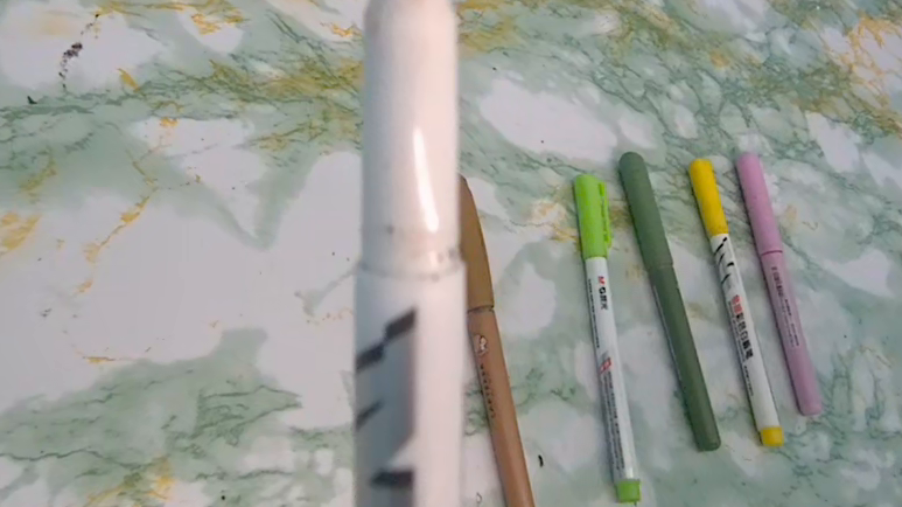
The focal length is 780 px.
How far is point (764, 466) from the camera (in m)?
0.37
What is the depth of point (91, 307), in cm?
26.4
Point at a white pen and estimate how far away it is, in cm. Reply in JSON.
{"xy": [408, 242], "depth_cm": 7.2}
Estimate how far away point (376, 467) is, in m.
0.07
